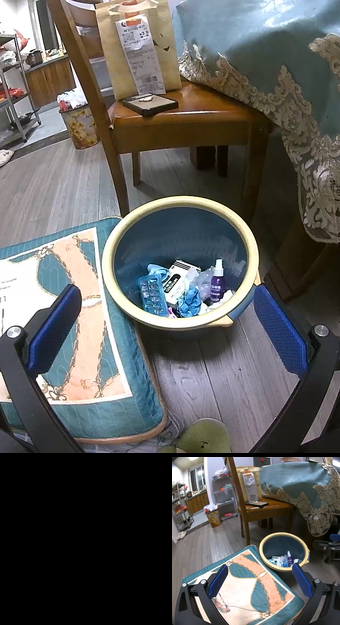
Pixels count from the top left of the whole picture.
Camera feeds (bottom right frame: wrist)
- Check whether the distance from the camera to the patterned teal cushion at 247,586 exceeds 520 mm. Answer yes or no.
- no
- depth from camera for the point at 301,575
- around 80 mm
- Please give distance of the patterned teal cushion at 247,586 from the point at 301,575.
- around 268 mm
- Estimate how far the point at 226,518 lies from the full floral bin at 213,517 in the physical scene.
- around 295 mm
- distance from camera to the full floral bin at 213,517?
- around 1103 mm
- So which is further, the point at 250,557 or the point at 314,546?
- the point at 250,557
